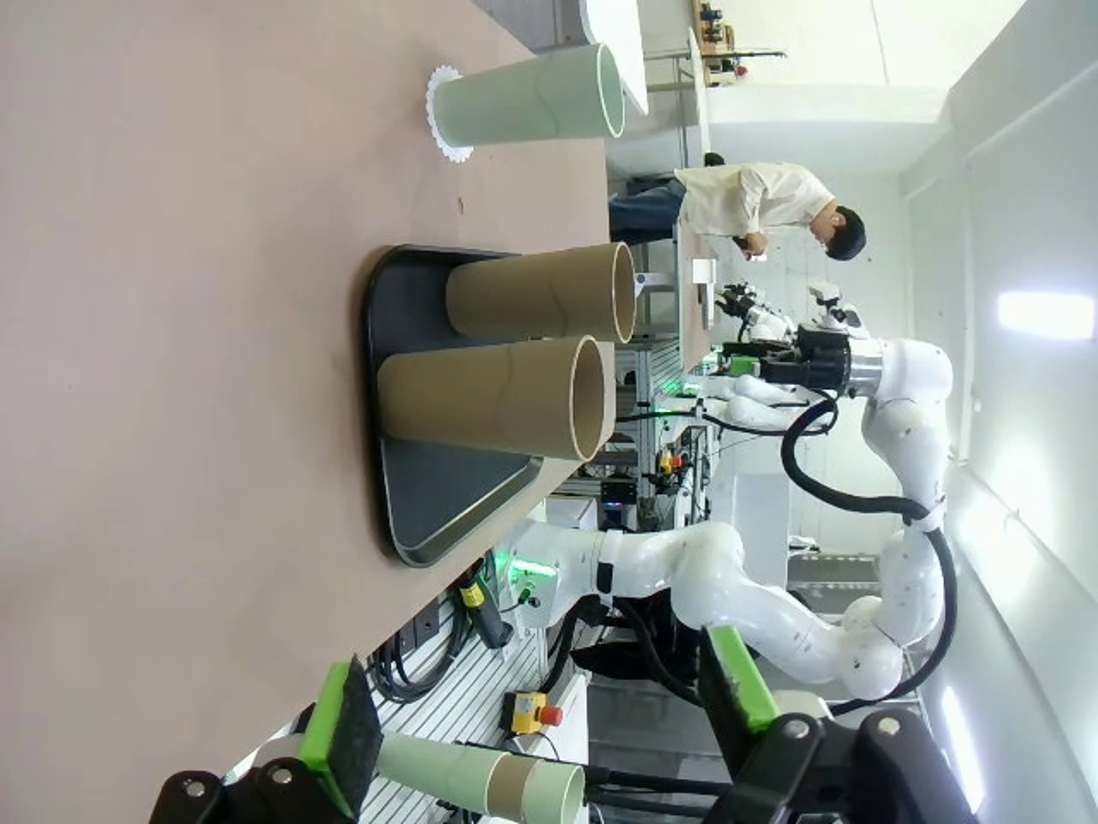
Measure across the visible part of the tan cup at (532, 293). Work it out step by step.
Physical size ≈ 16.4 cm
Edge pixels: (446, 293), (633, 293)
Apparent size = 633 - 446 = 187 px
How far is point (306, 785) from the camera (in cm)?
8.3
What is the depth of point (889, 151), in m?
3.994
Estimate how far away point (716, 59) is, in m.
3.798
